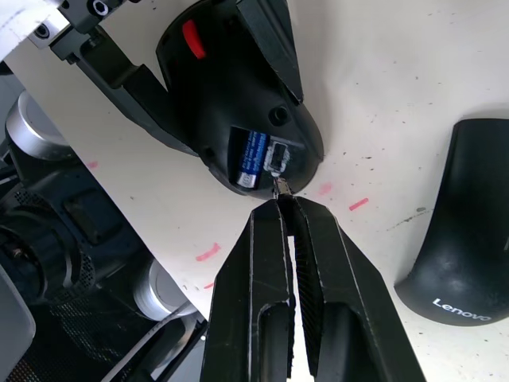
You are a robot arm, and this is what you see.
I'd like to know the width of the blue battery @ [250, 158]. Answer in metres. 0.011 metres
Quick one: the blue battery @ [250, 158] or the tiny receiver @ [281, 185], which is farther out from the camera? the blue battery
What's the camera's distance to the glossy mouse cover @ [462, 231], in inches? 5.5 inches
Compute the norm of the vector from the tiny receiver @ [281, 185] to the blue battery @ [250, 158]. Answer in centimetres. 3.5 centimetres
